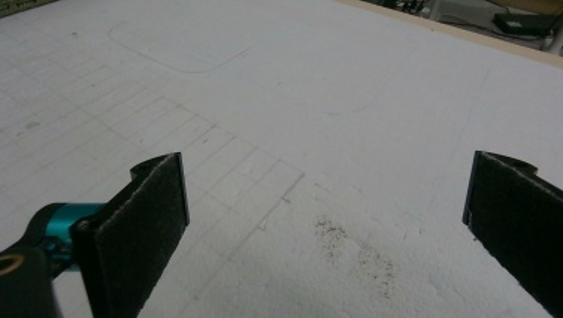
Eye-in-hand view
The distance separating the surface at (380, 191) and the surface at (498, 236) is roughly 116 millimetres.
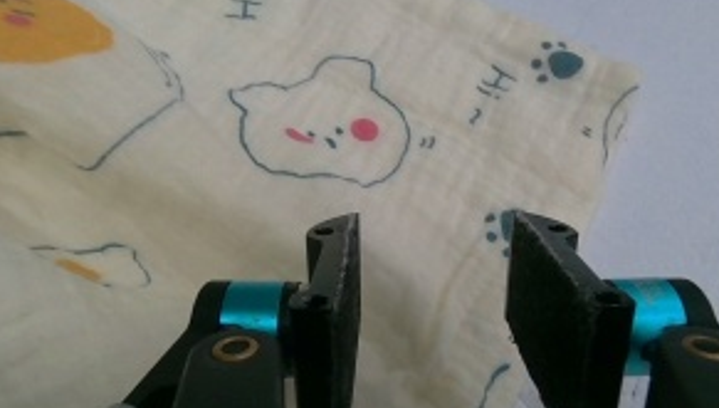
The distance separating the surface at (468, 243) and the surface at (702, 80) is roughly 111 millimetres.
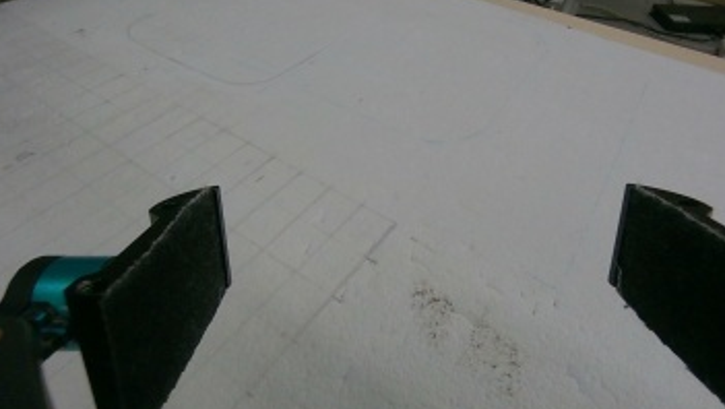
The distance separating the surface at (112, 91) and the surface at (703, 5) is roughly 2425 millimetres.
